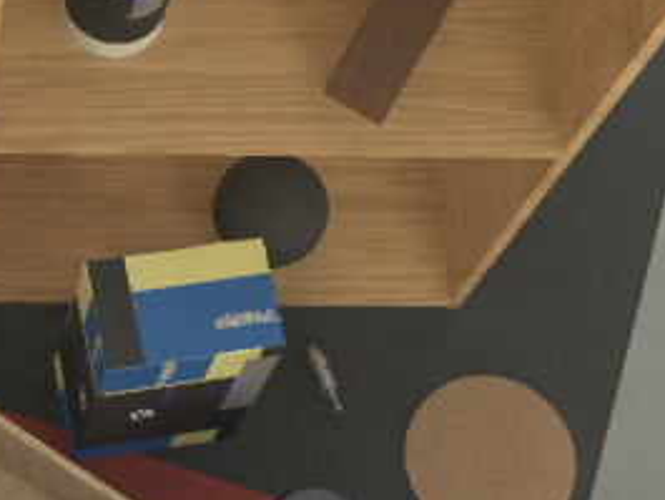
(1) Let me check the distance from the coaster near (488, 453) to the point at (299, 415). I need it in meters. Digits only.
Solution: 0.11
(2) Which is more close to camera, the point at (593, 146) or the point at (500, 84)?
Solution: point at (500, 84)
(3) How far is the ball near (272, 207) from me, looking through this camera? I need it in meters. Digits only.
Solution: 1.35
(4) How far does the camera sit from the coaster near (488, 453)? I need it in meters. Digits only.
Solution: 1.40
(5) Depth of the point at (63, 393) from the viewer? I need it in meters. Digits only.
Solution: 1.35
(6) What is the depth value of the point at (114, 237)? I need it in meters. Digits only.
Solution: 1.40
